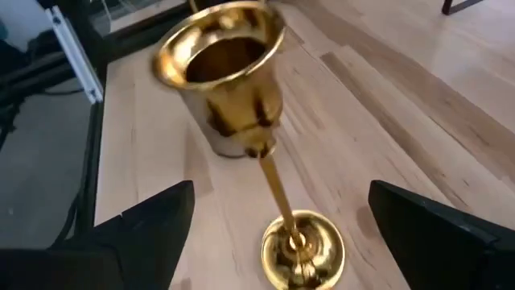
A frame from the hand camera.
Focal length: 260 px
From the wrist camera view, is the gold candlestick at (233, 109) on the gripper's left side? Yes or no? Yes
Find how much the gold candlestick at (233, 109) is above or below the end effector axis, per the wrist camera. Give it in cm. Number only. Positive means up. 4.2
